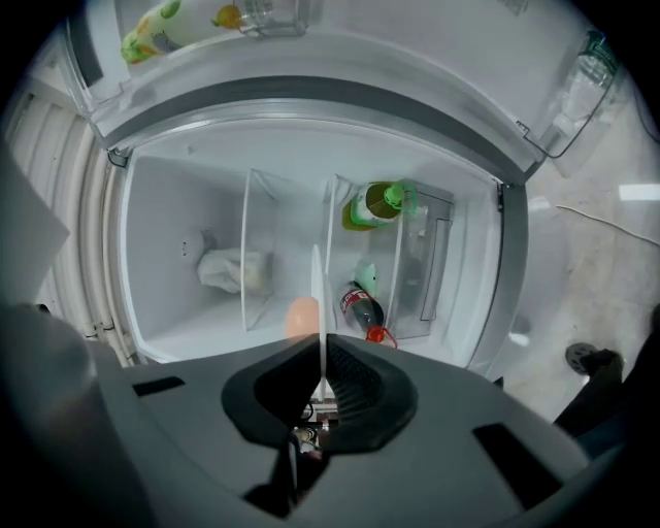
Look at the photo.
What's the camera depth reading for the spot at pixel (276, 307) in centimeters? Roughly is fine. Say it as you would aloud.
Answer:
fifty-two centimetres
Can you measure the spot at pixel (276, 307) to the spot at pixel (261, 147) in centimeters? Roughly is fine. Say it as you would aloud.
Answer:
forty-seven centimetres
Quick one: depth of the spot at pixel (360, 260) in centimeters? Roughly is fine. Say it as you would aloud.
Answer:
sixty-two centimetres
